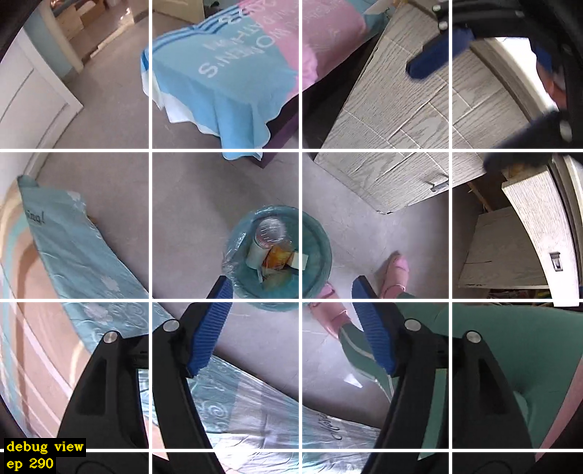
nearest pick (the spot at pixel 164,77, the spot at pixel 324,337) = the spot at pixel 164,77
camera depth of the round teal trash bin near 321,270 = 21.0 inches
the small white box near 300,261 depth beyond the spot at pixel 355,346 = 5.7 inches
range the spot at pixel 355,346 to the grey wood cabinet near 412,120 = 21.5 inches
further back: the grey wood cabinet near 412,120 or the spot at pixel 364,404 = the spot at pixel 364,404
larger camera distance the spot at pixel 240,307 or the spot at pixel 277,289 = the spot at pixel 240,307
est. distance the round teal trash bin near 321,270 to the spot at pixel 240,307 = 13.6 inches
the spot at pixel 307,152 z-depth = 31.8 inches
